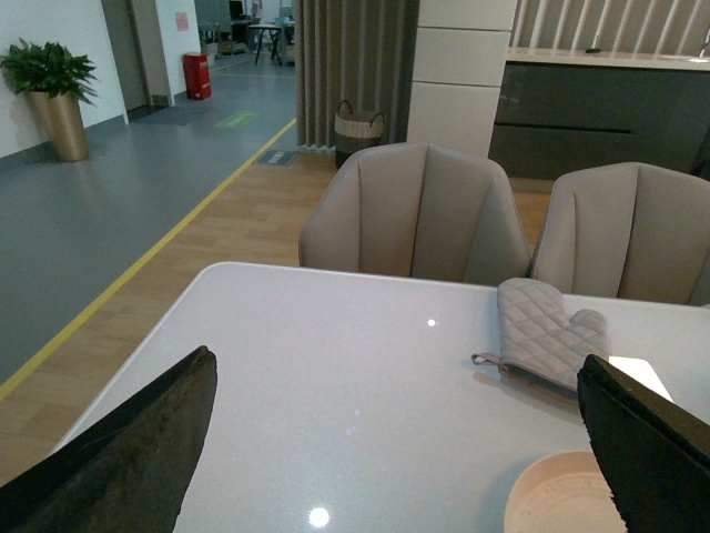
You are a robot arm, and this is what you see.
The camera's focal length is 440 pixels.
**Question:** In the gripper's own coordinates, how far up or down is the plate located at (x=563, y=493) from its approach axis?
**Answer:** 336 millimeters down

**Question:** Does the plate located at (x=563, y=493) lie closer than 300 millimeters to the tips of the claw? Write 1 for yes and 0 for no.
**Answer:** 0

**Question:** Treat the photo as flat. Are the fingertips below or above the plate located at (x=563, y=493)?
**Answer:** above

